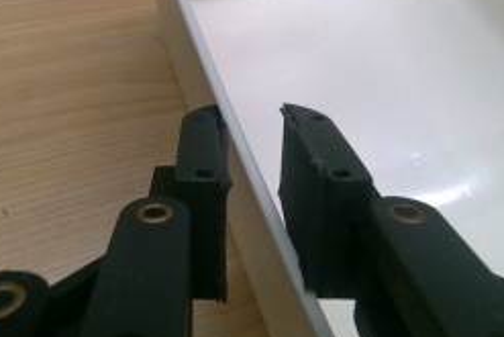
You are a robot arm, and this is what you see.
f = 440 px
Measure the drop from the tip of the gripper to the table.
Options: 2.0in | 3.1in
3.1in
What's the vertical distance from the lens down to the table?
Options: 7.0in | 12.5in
7.0in
